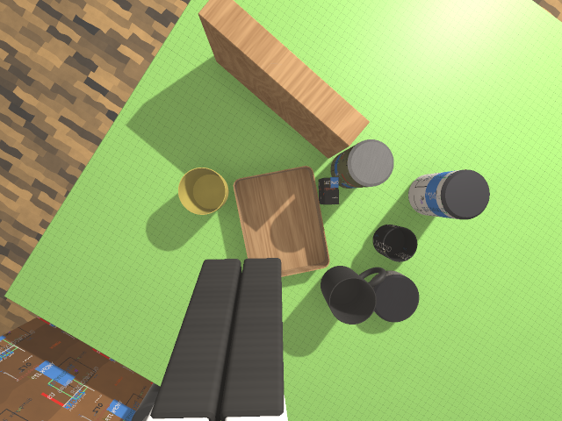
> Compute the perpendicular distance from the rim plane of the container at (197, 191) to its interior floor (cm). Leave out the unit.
6.8
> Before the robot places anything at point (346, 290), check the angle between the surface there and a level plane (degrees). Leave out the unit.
0
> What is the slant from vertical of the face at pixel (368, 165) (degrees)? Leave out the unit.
90
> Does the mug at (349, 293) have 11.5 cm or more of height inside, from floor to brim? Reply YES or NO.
NO.
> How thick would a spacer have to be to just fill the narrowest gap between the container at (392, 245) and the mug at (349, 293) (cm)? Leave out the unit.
1.9
